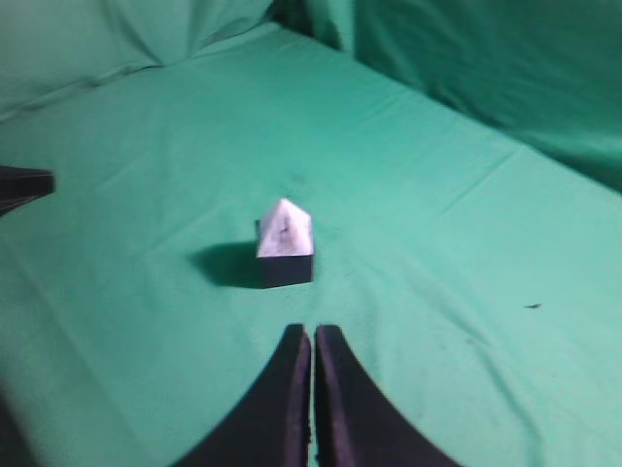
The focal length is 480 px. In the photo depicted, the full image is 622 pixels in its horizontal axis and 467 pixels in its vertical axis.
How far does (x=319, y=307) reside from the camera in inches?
21.89

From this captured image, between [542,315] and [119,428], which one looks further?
[542,315]

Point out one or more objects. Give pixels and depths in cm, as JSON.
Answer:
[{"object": "pyramid", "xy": [284, 232], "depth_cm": 53.1}, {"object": "cube", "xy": [288, 268], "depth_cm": 54.4}]

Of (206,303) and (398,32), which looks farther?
(398,32)

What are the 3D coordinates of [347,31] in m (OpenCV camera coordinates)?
(0.071, -0.384, 0.997)

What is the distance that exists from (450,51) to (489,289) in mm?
451

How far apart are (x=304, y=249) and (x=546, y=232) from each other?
346mm

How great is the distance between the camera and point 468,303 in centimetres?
56.5

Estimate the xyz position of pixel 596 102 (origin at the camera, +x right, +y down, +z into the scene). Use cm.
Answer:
(40.9, -16.4, 69.5)

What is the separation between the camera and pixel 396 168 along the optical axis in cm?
74.0

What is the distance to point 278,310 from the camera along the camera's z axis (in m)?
0.552

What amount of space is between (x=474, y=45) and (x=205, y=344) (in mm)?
631

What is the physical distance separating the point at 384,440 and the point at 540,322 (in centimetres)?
54.7

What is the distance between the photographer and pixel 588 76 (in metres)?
0.684

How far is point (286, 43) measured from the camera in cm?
105.1

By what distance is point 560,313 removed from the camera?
0.557m

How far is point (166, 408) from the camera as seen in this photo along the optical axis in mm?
473

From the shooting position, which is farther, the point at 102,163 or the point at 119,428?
the point at 102,163
